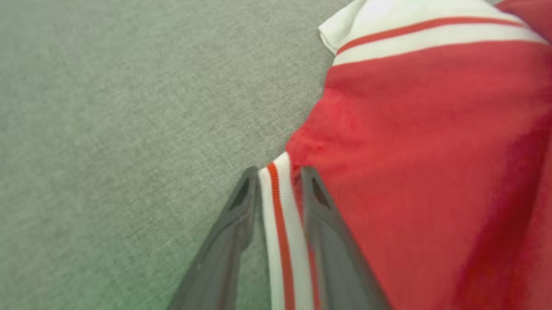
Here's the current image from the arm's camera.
1. I want to know how far the point at (78,229) is from the point at (33,261). [cm] Digits only.
2.0
2. What's the depth to the point at (33,261)? [cm] Digits only.
9.5
3. which one is more distant the point at (78,229) or the point at (120,120)
point at (120,120)
